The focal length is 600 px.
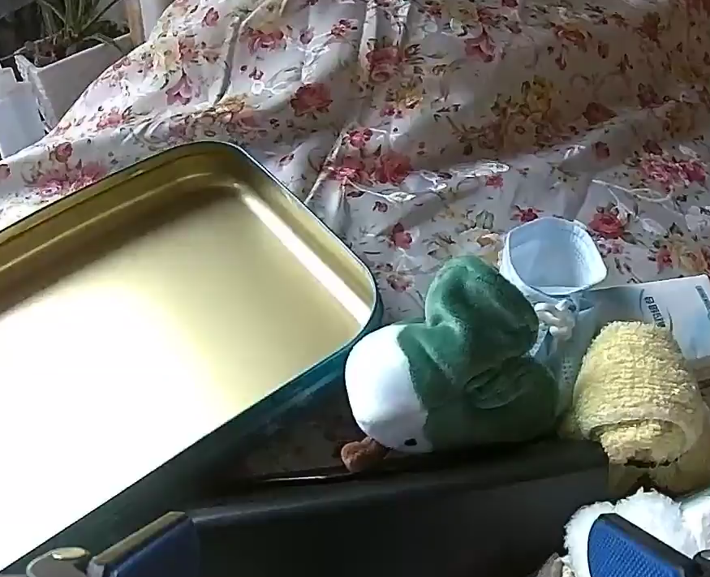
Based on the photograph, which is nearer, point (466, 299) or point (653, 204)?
point (466, 299)

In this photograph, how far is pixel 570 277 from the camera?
0.808 ft

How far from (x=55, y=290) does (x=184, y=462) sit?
0.542 feet

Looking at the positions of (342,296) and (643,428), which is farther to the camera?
(342,296)

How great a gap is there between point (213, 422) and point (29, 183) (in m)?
0.259

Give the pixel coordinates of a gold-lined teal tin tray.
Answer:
(351, 316)

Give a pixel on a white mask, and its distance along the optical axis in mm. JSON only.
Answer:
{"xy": [546, 259], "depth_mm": 256}

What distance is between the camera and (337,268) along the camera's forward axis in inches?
11.70

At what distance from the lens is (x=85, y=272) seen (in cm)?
32.7

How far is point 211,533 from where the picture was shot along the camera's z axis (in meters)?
0.191

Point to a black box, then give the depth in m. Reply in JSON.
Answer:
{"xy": [384, 535], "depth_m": 0.195}

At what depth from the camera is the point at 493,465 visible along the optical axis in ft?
0.662

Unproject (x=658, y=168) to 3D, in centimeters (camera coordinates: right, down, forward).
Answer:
(20.0, -8.6, 36.6)

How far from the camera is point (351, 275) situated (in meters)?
0.285

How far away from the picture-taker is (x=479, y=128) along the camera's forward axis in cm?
37.1

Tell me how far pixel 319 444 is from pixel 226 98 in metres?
0.249

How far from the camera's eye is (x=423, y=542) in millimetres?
197

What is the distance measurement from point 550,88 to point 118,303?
11.81 inches

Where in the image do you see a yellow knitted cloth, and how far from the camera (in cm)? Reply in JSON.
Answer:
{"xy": [643, 397], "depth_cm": 18.9}

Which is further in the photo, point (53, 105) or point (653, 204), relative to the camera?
point (53, 105)

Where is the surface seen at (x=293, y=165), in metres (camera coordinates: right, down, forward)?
(-0.038, -0.077, 0.370)
